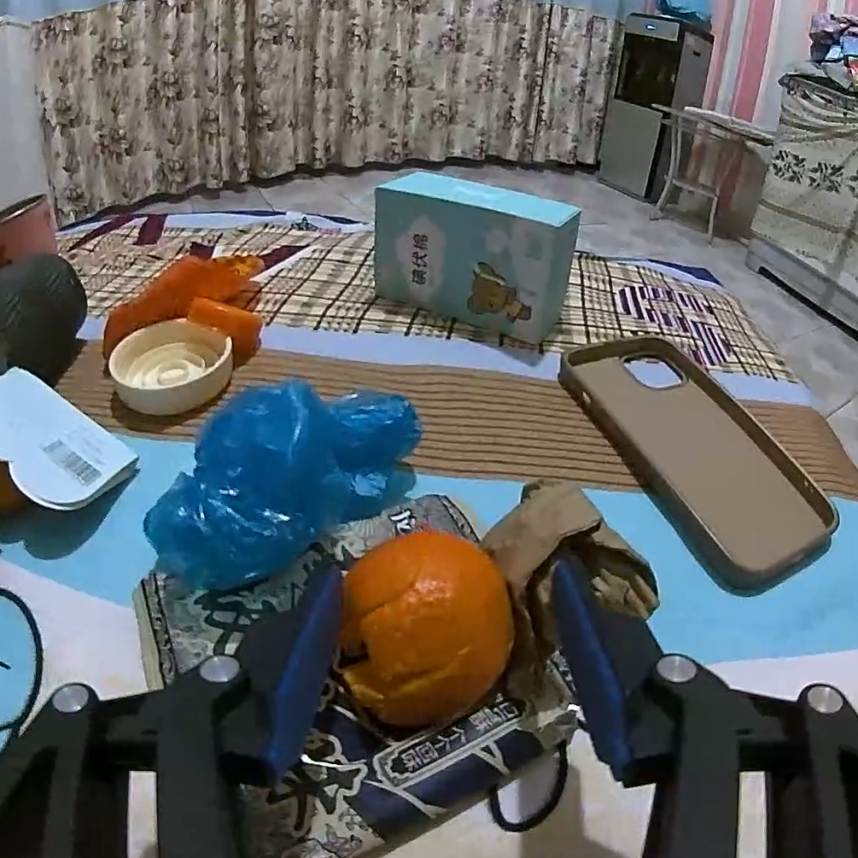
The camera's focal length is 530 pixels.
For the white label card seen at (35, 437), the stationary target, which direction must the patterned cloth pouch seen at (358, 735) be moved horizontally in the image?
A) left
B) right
A) left

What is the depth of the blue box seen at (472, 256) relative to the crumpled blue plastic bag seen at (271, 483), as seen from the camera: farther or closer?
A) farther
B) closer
A) farther

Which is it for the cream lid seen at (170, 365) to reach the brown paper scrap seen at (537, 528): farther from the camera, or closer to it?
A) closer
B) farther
A) closer

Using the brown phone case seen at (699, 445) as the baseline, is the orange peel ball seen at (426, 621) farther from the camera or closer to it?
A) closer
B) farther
A) closer

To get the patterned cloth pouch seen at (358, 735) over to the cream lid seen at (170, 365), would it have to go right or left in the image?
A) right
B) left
B) left

